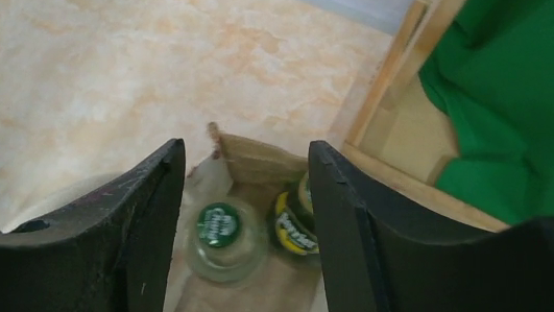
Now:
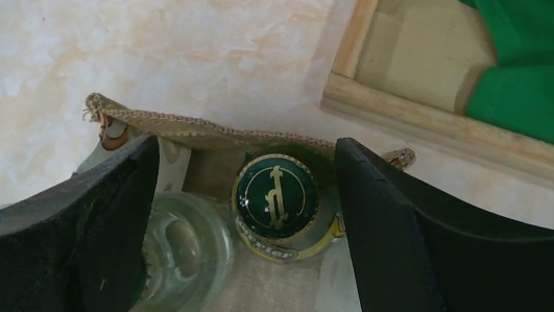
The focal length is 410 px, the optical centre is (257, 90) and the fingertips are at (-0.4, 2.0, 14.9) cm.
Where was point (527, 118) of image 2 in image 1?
[476, 195]
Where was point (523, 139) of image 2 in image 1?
[471, 208]
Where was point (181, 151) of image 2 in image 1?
[239, 171]
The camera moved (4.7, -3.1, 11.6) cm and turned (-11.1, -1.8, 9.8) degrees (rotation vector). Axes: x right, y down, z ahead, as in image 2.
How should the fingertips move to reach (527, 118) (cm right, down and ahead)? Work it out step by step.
Same point in image 1: (476, 195)
Lens distortion: small
Corrected for the turn = (476, 195) rotated by (11.1, 1.8, -9.8) degrees = (496, 76)
Shift in y = 76 - 118 = -42 px
Pixels from centre = 76 - 90 = -14 px
Depth = (focal length * move down - pixels from centre * move ahead) / shift = (410 * (-3.1) - (-14) * 11.6) / (-42) = (-1271 - (-162.4)) / (-42) = -1108.6 / (-42) = 26.4 cm
Right of the camera ≈ 17.6 cm
Down from the camera ≈ 1.9 cm
From the fingertips = (right, down, depth) - fingertips = (17.6, 1.9, 26.4) - (-0.4, 2.0, 14.9) = (18.0, -0.1, 11.5) cm
Would the fingertips close on that exact spot? no
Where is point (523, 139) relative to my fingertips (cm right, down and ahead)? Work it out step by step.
Same point in image 1: (471, 208)
Lens distortion: small
Corrected for the turn = (471, 208) rotated by (11.1, 1.8, -9.8) degrees = (492, 89)
Shift in y = 89 - 139 = -50 px
Pixels from centre = 89 - 90 = -1 px
Depth = (focal length * move down - pixels from centre * move ahead) / shift = (410 * (-3.1) - (-1) * 11.6) / (-50) = (-1271 - (-11.6)) / (-50) = -1259.4 / (-50) = 25.2 cm
Right of the camera ≈ 16.5 cm
Down from the camera ≈ 3.1 cm
From the fingertips = (right, down, depth) - fingertips = (16.5, 3.1, 25.2) - (-0.4, 2.0, 14.9) = (16.9, 1.1, 10.3) cm
Would the fingertips close on that exact spot? no
